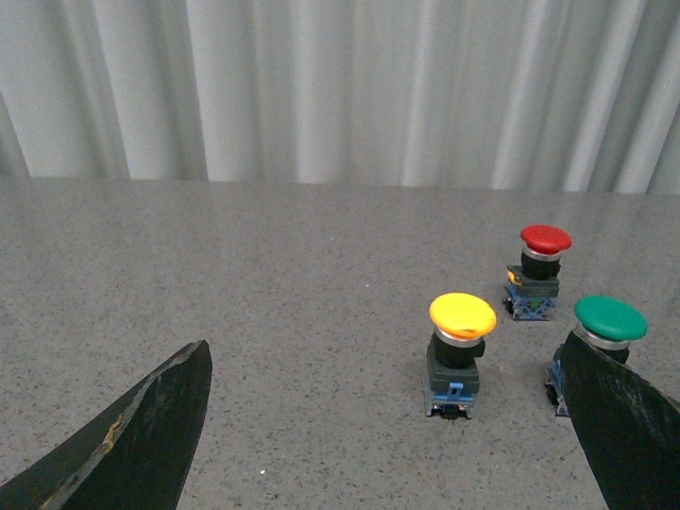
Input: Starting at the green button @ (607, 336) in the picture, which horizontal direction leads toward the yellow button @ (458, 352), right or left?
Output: left
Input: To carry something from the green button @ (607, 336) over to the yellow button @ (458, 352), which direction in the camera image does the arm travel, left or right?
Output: left
